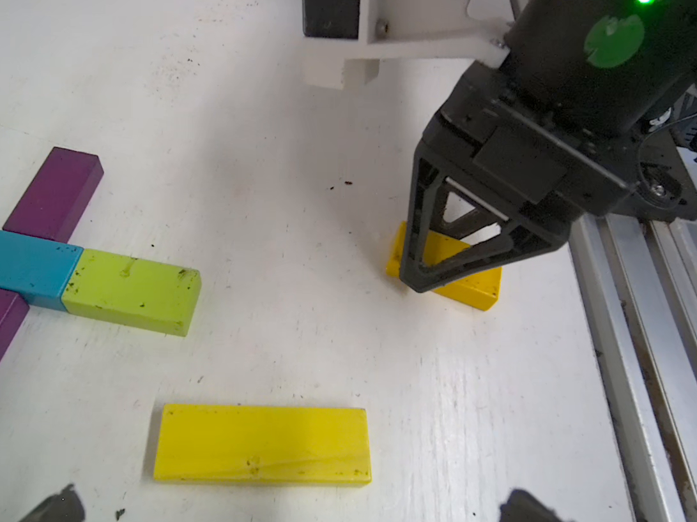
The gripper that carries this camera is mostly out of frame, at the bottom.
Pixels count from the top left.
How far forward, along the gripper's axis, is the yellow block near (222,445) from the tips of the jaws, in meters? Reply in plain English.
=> Ignoring sideways offset, the yellow block near (222,445) is ahead of the fingertips along the approach axis by 0.068 meters.
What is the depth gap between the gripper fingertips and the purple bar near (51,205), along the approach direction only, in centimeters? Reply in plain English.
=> The gripper's remaining advance to be level with the purple bar near (51,205) is 16.3 centimeters.
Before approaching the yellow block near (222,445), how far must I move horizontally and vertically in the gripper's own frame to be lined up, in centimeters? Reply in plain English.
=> In the gripper's frame, pointing the fingers straight at the yellow block near (222,445) calls for a shift of 2.8 centimeters left and 5.5 centimeters down.
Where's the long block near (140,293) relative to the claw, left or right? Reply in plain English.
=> With respect to the fingers, the long block near (140,293) is located on the left.
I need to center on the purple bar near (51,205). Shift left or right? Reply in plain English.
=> To grasp the purple bar near (51,205), the jaws have to slide left.
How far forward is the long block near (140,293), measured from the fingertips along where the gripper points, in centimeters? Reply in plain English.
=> For the fingertips to be even with the long block near (140,293), the arm must advance 12.1 centimeters.
